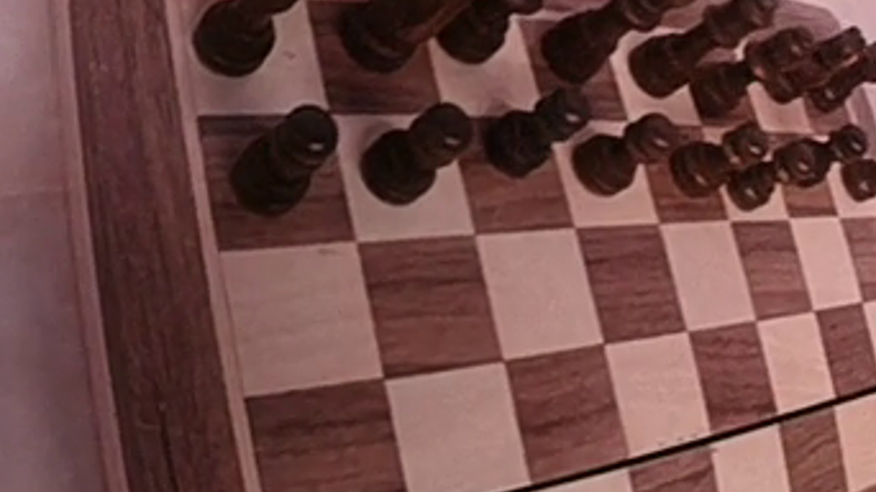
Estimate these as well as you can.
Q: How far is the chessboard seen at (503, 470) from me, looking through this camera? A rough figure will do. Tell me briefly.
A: The distance from the camera to the chessboard seen at (503, 470) is 19cm.
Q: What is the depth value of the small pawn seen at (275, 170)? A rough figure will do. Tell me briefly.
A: The depth of the small pawn seen at (275, 170) is 18cm.
